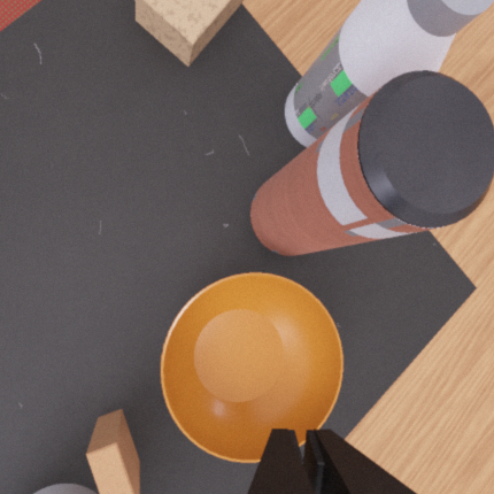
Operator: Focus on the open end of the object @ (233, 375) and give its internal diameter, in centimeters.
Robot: 10.2
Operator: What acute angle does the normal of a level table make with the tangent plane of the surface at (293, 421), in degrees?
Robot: 26
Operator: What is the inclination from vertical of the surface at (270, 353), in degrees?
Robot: 90
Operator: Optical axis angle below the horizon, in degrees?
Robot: 73
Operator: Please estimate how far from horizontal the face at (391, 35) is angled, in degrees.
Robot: 64
